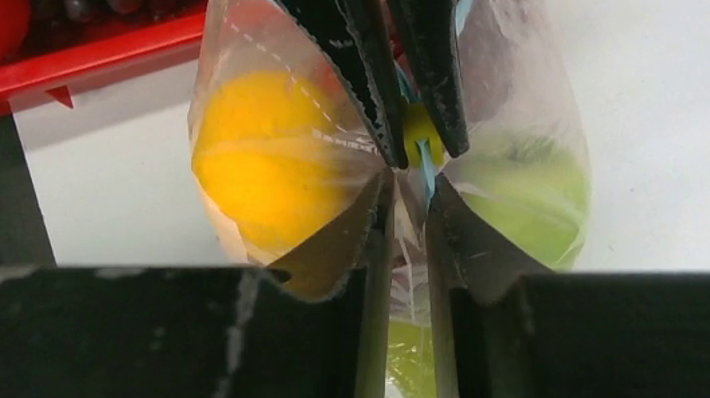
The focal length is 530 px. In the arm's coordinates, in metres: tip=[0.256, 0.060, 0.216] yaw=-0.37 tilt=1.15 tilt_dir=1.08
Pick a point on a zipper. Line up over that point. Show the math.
Zipper: at (425, 166)
Going straight down, the gripper lands at: (408, 181)
Offset right in the image ≈ -0.002 m
Offset up in the image ≈ -0.001 m
Image right, in the arm's axes = (cos(yaw), sin(yaw)) = (cos(-0.37), sin(-0.37)) = (0.932, -0.362)
Image up, in the arm's axes = (-sin(yaw), cos(yaw)) = (0.362, 0.932)
Move = offset right × image right + offset up × image up = -0.002 × (0.932, -0.362) + (-0.001) × (0.362, 0.932) = (-0.002, 0.000) m
Target = tip + move = (0.256, 0.060) + (-0.002, 0.000) = (0.254, 0.060) m
Length of the move = √((-0.002)² + 0.000²) = 0.002 m
Lined up before the move (within 0.02 m)? 0.002 < 0.02, so yes
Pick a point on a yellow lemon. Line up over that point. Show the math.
Yellow lemon: at (266, 152)
Going straight down, the gripper lands at: (408, 181)
Offset right in the image ≈ -0.041 m
Offset up in the image ≈ 0.014 m
Image right, in the arm's axes = (cos(yaw), sin(yaw)) = (cos(-0.37), sin(-0.37)) = (0.932, -0.362)
Image up, in the arm's axes = (-sin(yaw), cos(yaw)) = (0.362, 0.932)
Move = offset right × image right + offset up × image up = -0.041 × (0.932, -0.362) + 0.014 × (0.362, 0.932) = (-0.033, 0.028) m
Target = tip + move = (0.256, 0.060) + (-0.033, 0.028) = (0.223, 0.088) m
Length of the move = √((-0.033)² + 0.028²) = 0.043 m
Lined up before the move (within 0.02 m)? 0.043 ≥ 0.02, so no
